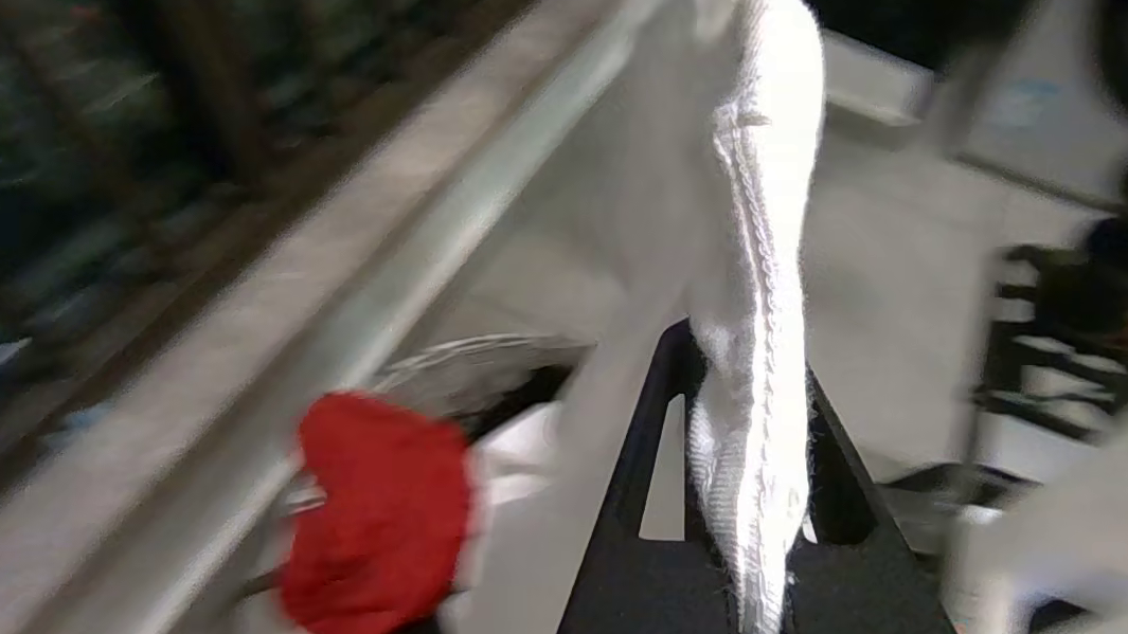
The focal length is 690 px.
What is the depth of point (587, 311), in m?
1.10
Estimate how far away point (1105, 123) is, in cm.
124.2
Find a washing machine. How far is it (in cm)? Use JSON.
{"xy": [1122, 40], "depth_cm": 113.5}
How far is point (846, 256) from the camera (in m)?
1.24
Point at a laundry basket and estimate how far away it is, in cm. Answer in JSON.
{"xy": [472, 381], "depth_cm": 69.2}
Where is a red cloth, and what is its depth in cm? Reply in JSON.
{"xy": [369, 572], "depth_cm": 55.1}
